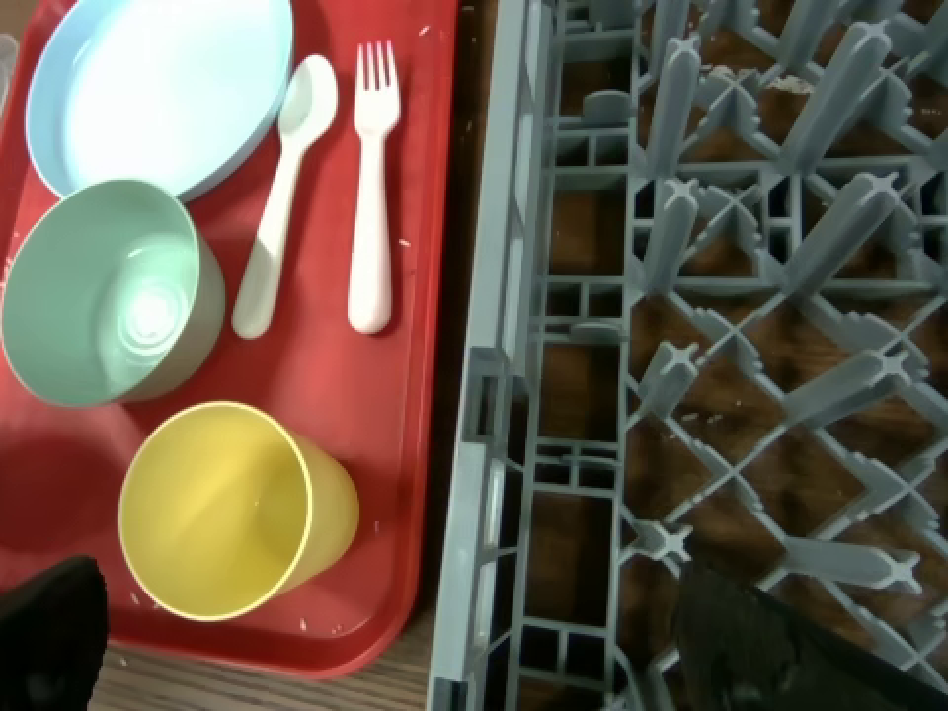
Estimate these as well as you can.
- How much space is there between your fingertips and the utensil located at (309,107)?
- It's 30.5 cm.
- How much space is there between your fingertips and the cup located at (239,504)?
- It's 21.2 cm.
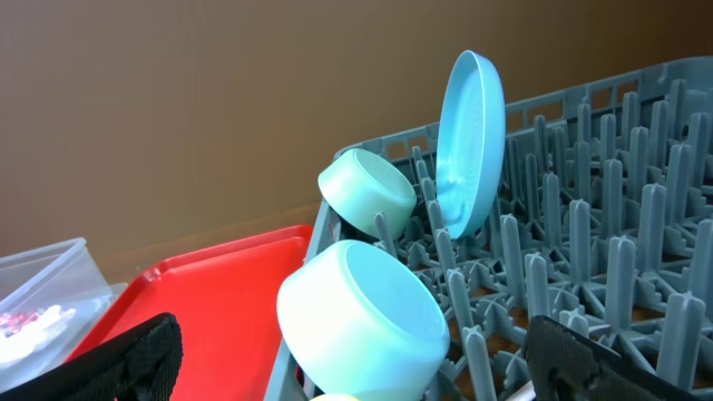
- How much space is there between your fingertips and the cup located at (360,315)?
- It's 10.7 cm.
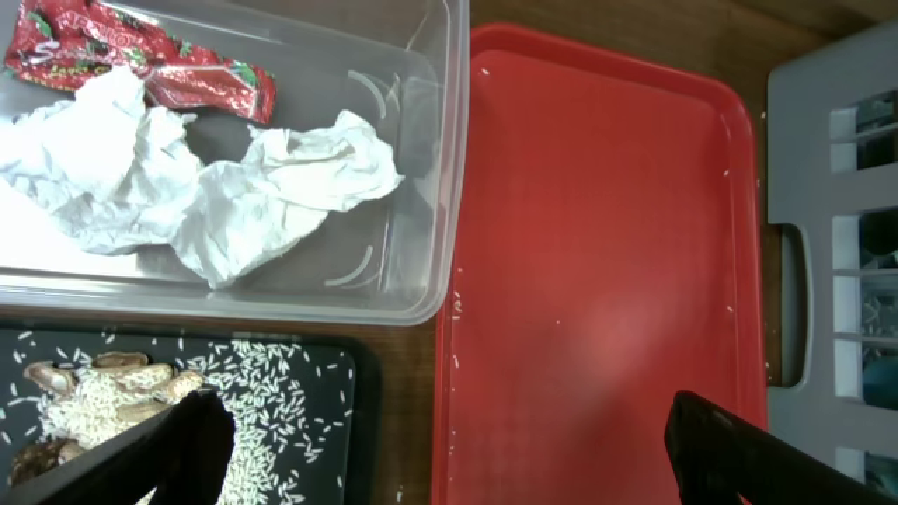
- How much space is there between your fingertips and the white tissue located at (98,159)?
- It's 24.5 cm.
